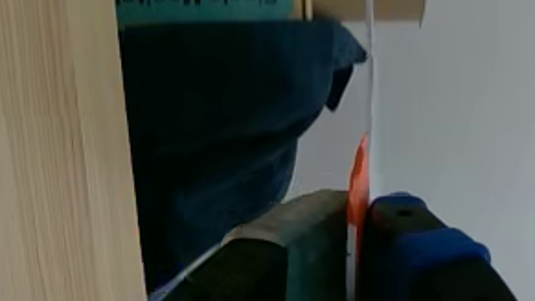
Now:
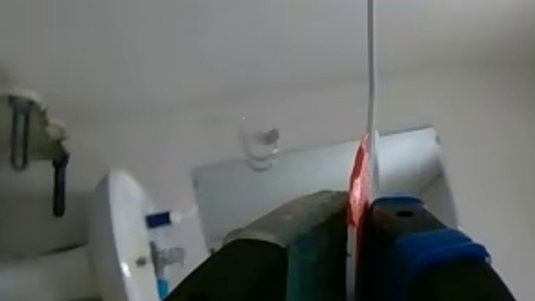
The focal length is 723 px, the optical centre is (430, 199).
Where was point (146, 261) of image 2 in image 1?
out of view
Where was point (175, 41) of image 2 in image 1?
hidden
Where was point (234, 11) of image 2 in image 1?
hidden
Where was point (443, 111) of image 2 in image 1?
out of view
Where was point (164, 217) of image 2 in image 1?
out of view
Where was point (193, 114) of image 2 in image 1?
out of view
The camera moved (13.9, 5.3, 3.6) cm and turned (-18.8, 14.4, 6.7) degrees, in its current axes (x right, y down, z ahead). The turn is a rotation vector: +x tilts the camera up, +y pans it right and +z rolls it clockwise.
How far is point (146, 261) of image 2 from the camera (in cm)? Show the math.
In image 1: out of view, so can't triangulate
Estimated depth ≈ 230.1 cm
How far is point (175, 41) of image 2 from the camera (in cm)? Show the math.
In image 1: hidden, so can't triangulate
Estimated depth ≈ 201.3 cm
